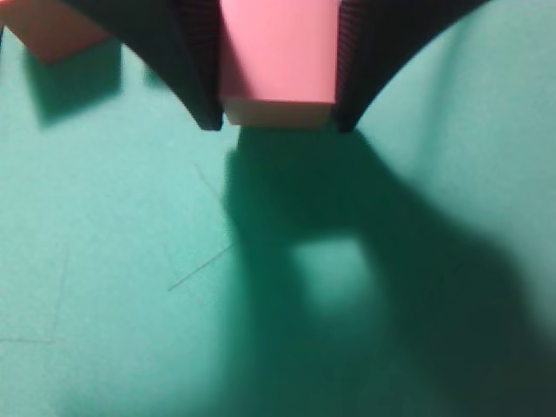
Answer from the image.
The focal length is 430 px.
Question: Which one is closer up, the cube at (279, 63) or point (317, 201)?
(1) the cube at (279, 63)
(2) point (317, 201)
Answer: 1

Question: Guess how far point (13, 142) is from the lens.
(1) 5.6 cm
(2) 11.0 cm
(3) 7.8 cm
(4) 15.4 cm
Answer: 4

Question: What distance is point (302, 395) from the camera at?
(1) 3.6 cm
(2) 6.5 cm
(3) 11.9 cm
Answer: 3

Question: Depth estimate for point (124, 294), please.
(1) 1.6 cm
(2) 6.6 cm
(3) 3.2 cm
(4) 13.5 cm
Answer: 4

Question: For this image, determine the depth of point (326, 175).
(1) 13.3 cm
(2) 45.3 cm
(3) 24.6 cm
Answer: 1

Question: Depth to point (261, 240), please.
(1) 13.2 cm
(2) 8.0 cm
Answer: 1

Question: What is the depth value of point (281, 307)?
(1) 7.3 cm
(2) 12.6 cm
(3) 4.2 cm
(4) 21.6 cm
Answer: 2

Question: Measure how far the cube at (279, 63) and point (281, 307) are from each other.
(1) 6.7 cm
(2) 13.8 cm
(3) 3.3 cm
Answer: 1

